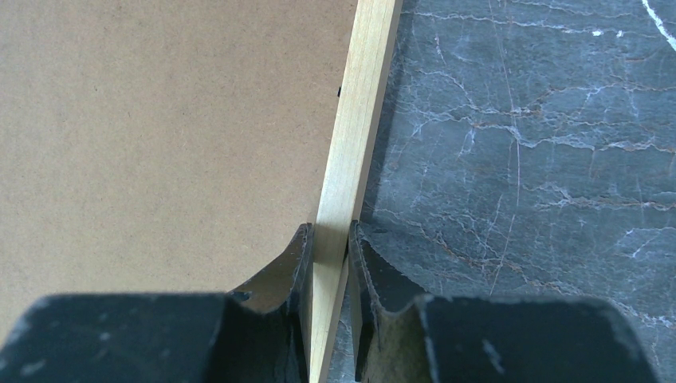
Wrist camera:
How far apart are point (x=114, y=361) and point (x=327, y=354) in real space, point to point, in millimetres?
about 136 mm
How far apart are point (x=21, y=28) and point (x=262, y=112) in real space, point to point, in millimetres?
about 169 mm
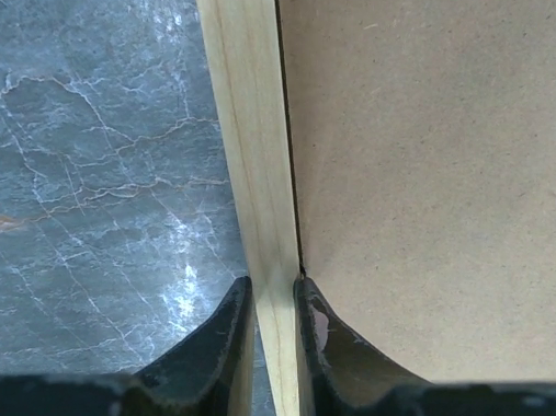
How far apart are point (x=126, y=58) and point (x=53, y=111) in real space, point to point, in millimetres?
about 26 mm
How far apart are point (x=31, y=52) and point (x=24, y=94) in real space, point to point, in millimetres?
about 12 mm
